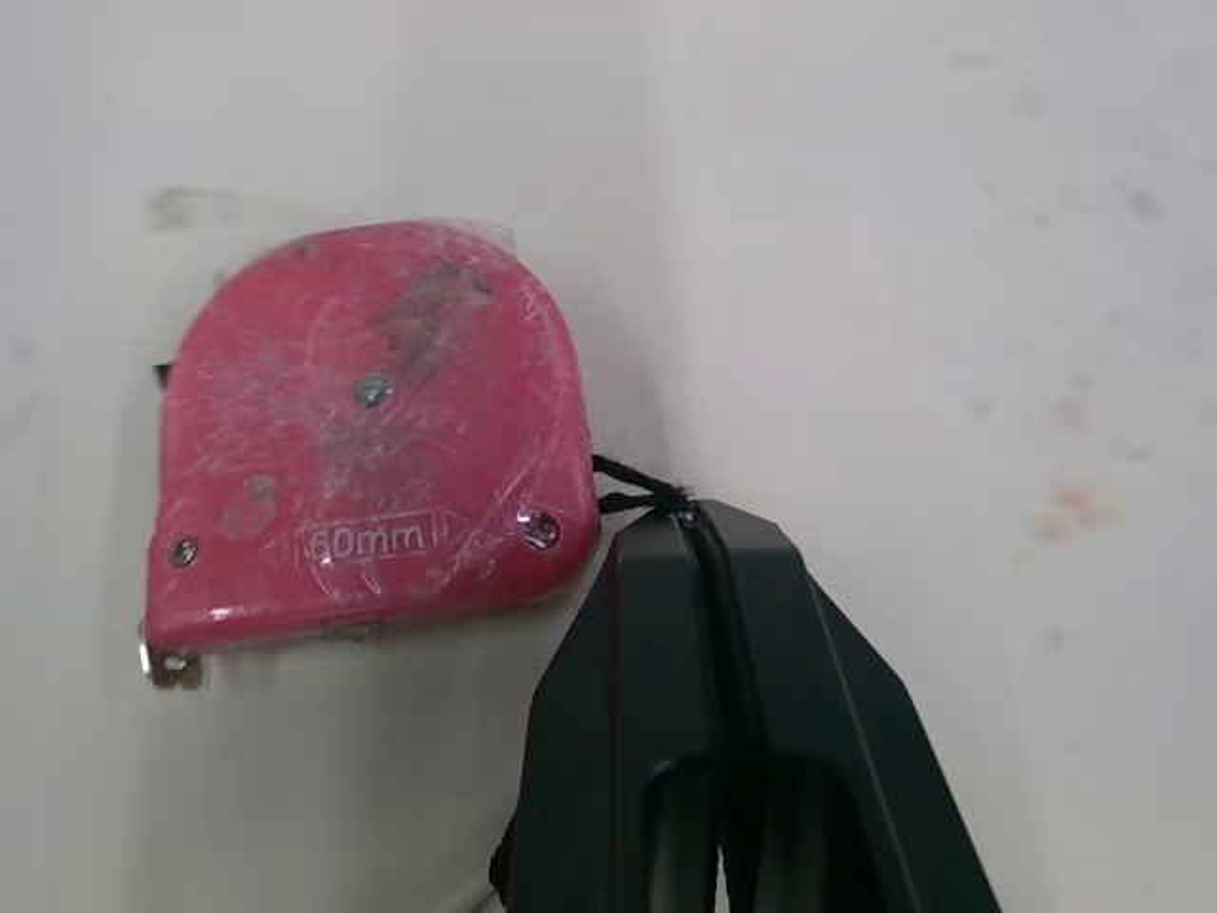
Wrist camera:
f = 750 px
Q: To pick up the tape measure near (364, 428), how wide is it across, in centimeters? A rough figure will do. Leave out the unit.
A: 5
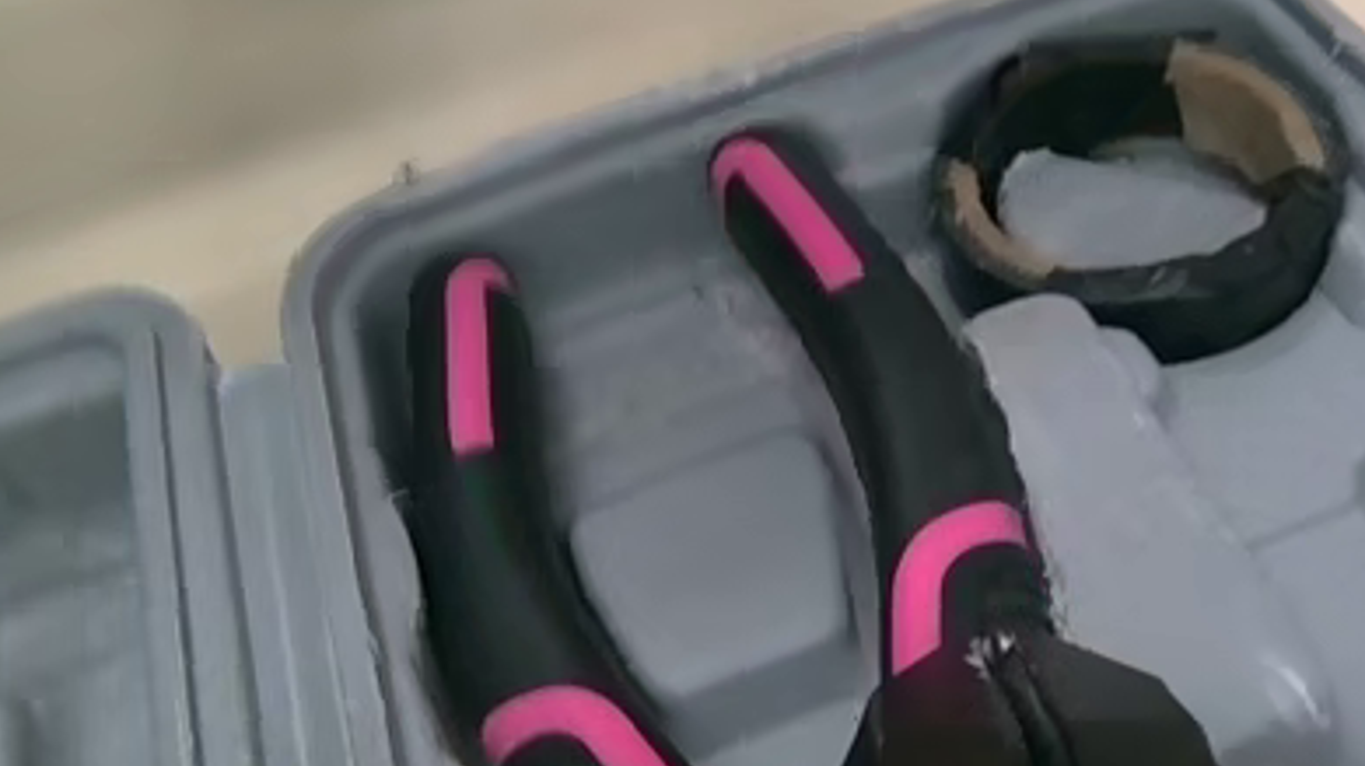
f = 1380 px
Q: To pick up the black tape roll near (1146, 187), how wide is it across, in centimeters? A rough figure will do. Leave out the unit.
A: 4
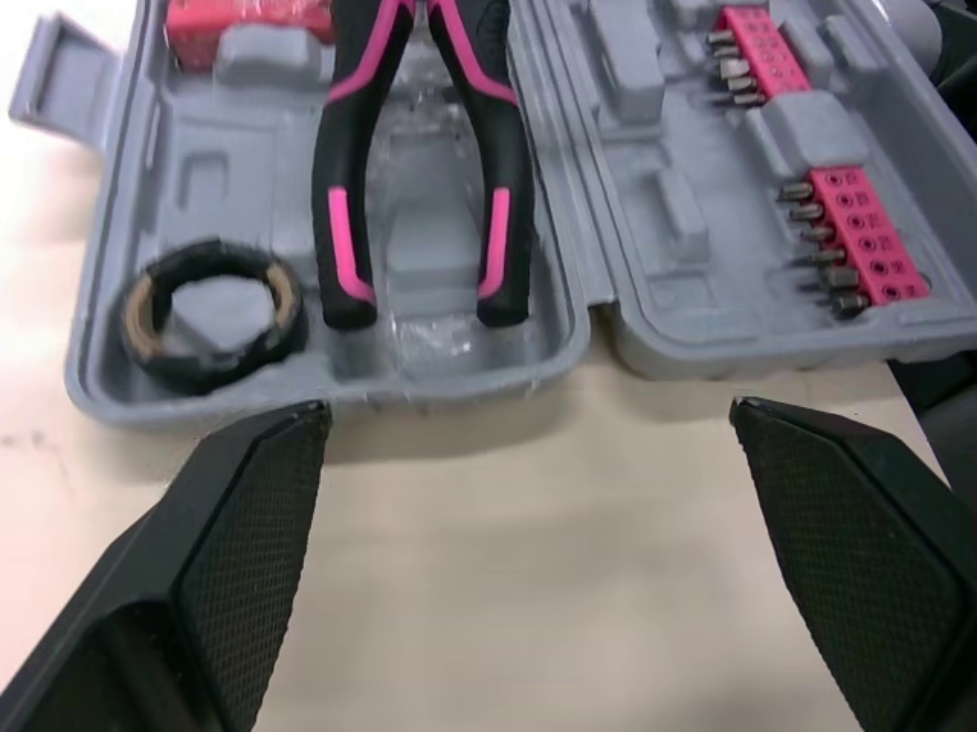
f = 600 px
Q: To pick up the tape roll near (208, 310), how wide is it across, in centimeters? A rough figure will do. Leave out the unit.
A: 4
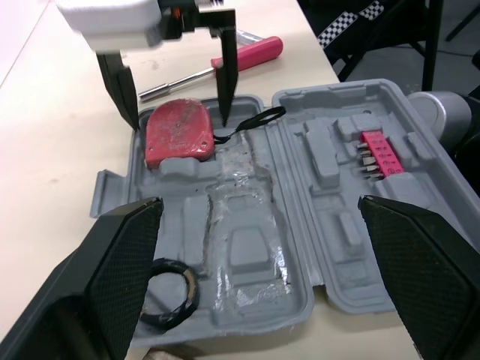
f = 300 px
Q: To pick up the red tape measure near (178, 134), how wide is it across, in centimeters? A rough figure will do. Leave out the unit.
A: 6
